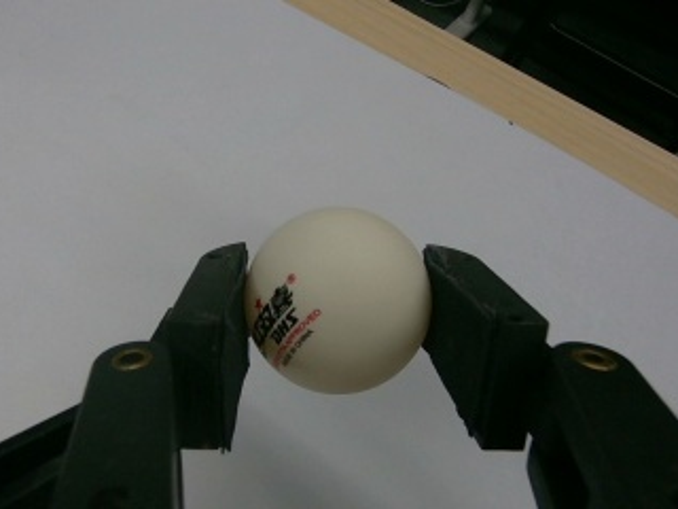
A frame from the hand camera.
What is the distance between the camera and pixel [297, 104]? Answer: About 24.7cm
For this image, is the camera closer to pixel [206, 331] or not, when compared with pixel [62, 278]? Write 1 for yes and 0 for no. Answer: 1
For pixel [299, 92] and pixel [333, 437], which is farther from the camera? Answer: Pixel [299, 92]
I want the one farther from the camera, pixel [577, 107] or pixel [477, 482]. Answer: Pixel [577, 107]
For the log: distance between pixel [477, 482] and pixel [62, 278]? Answer: About 17.2cm
